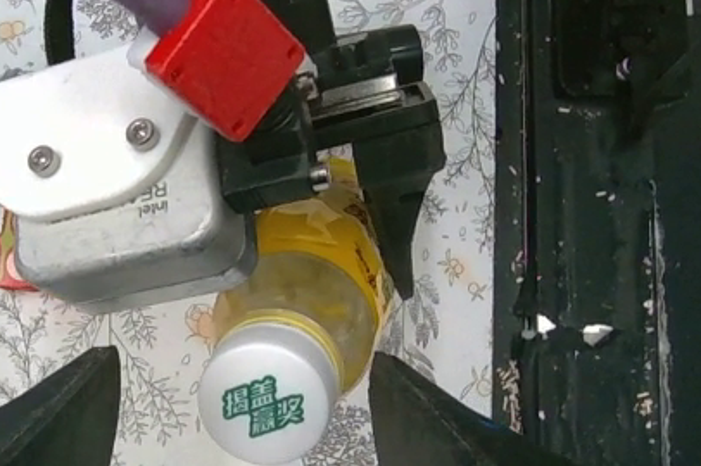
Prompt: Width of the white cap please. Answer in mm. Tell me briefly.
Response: 28 mm or so.

